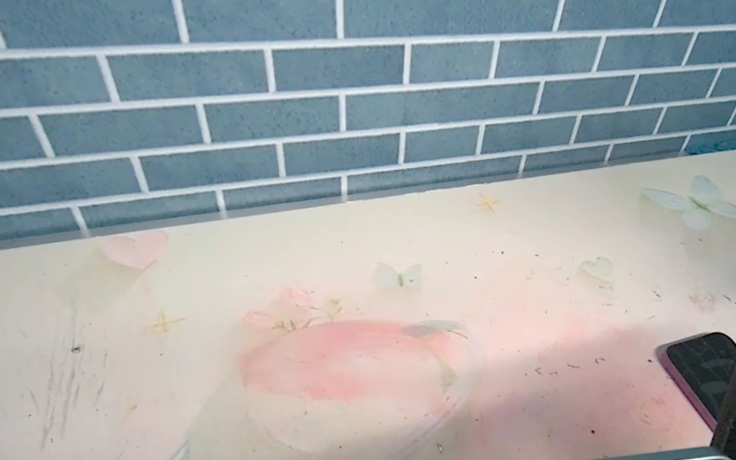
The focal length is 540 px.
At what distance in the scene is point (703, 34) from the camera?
615 mm

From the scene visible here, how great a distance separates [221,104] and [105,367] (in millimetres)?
235

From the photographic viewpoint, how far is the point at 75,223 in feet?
1.866

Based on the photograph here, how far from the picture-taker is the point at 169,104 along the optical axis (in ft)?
1.732

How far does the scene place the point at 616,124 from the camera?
65.8cm

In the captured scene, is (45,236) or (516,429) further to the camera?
(45,236)

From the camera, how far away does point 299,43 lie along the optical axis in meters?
0.523

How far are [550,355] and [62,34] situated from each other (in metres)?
0.441

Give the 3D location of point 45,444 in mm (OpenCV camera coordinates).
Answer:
(-210, 135, 376)

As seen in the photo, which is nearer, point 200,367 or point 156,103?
point 200,367

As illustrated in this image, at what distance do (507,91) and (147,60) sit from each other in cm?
33.6

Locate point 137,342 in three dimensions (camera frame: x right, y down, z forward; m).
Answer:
(-0.173, 0.086, 0.442)

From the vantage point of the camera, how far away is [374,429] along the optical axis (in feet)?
1.235

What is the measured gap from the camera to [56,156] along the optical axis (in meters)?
0.531

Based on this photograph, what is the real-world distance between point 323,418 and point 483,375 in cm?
12.7

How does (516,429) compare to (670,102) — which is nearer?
(516,429)

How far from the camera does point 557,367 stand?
1.361ft

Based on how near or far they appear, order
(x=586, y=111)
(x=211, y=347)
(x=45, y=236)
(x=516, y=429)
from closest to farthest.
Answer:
(x=516, y=429) → (x=211, y=347) → (x=45, y=236) → (x=586, y=111)

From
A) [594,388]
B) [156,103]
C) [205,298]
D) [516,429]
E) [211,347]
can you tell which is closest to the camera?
[516,429]

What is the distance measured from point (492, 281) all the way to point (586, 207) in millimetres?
172

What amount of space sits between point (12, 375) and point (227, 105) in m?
0.265

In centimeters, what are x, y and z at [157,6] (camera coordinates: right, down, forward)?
(-15.3, -15.0, 48.3)

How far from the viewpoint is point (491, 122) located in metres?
0.614
